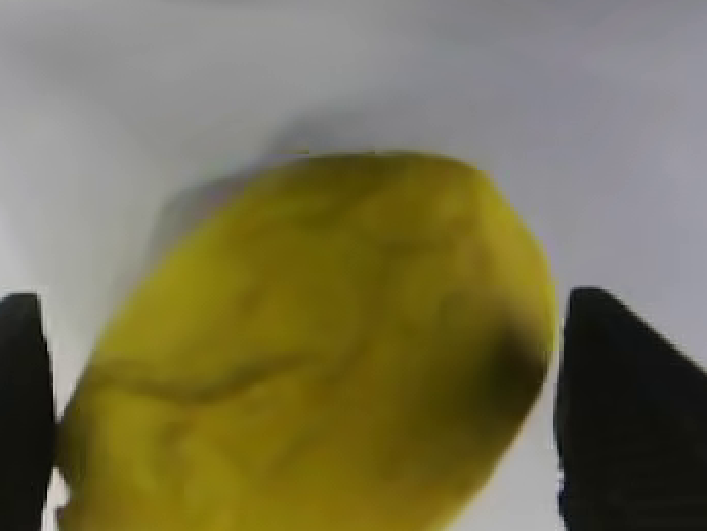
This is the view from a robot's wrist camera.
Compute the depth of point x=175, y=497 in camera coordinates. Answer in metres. 0.110
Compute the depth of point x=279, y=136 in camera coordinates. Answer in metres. 0.154
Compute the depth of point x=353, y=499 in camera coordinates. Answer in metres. 0.113
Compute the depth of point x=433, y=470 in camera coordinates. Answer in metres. 0.117
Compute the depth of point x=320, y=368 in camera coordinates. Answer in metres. 0.113
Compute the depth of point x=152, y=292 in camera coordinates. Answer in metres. 0.123
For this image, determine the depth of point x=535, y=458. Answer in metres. 0.166
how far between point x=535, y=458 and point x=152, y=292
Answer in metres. 0.073
